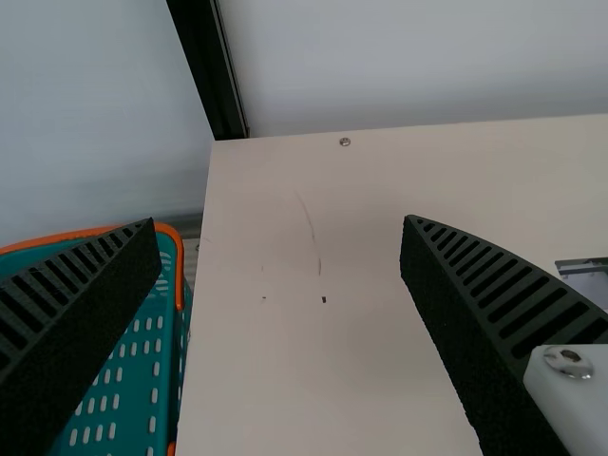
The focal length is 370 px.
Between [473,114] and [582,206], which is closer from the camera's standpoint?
[582,206]

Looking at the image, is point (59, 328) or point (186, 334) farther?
point (186, 334)

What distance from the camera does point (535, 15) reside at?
0.415 metres

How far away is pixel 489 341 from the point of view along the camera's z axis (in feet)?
0.245

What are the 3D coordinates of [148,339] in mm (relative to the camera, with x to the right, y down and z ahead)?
(-241, 182, 571)

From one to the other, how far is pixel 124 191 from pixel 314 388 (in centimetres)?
47.4

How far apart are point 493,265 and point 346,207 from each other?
32.2 centimetres

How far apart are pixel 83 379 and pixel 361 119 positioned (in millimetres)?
488

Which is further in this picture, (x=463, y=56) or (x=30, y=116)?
(x=30, y=116)

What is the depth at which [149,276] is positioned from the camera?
0.398 ft

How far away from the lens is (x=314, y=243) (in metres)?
0.390

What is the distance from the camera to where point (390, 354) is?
0.326 metres

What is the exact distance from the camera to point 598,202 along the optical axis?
15.69 inches

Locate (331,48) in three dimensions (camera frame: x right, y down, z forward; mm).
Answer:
(32, -203, 432)

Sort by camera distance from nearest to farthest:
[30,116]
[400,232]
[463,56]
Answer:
[400,232] → [463,56] → [30,116]

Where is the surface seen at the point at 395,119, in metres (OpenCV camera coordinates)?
(0.130, -0.145, 0.523)

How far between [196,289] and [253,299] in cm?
5.9

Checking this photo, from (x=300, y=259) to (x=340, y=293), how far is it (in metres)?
0.053

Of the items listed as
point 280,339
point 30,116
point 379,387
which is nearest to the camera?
point 379,387

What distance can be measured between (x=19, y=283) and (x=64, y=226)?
71.3 cm

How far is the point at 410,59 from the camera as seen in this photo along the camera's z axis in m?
0.450

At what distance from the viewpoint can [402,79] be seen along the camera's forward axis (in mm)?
473

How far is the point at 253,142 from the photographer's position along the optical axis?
1.559 ft
